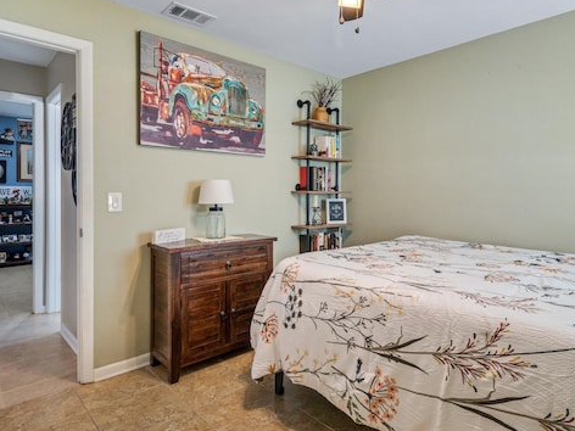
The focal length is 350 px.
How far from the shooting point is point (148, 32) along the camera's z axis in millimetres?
2549

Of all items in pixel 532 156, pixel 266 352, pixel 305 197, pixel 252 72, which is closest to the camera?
pixel 266 352

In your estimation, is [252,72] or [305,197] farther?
[305,197]

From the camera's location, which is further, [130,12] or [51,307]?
[51,307]

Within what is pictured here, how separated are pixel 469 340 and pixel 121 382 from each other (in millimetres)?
2199

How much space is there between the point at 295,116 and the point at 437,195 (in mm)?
1573

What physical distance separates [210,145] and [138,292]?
121cm

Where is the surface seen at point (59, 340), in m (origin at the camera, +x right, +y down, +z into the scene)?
(-1.88, 1.03, 3.17)

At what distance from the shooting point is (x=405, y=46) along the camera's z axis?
9.49ft

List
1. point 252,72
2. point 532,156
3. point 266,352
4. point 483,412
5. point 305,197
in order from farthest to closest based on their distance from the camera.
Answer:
point 305,197, point 252,72, point 532,156, point 266,352, point 483,412

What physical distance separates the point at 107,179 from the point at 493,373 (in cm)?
243

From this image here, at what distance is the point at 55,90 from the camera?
3383 millimetres

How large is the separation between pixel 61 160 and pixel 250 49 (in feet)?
6.68

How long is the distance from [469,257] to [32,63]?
429cm

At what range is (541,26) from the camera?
2.32m

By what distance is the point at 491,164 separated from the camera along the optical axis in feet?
8.70

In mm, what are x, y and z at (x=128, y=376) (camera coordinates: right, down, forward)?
(-1044, 1075, 2498)

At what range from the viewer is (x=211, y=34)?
9.25 ft

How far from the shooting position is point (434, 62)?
298cm

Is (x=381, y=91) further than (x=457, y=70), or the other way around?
(x=381, y=91)

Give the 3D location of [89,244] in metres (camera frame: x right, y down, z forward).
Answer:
(-1.26, 0.18, 2.42)

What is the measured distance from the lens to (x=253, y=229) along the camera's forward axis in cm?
322

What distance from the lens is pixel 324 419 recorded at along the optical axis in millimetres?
1912
